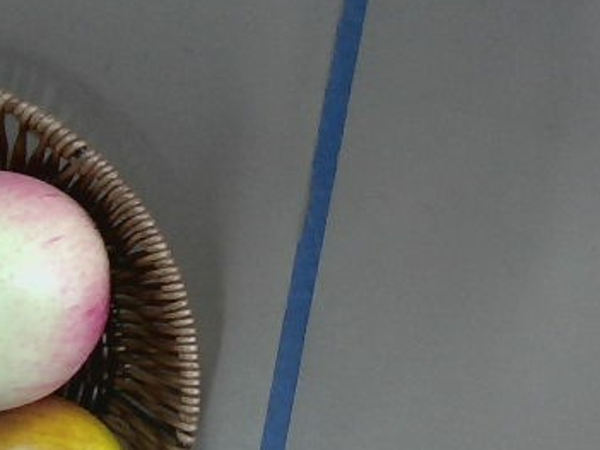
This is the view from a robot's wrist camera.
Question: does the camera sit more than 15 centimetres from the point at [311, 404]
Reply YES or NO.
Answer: YES.

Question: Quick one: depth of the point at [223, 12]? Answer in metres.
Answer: 0.320 metres.

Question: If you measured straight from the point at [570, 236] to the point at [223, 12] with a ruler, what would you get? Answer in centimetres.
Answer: 16.7 centimetres.

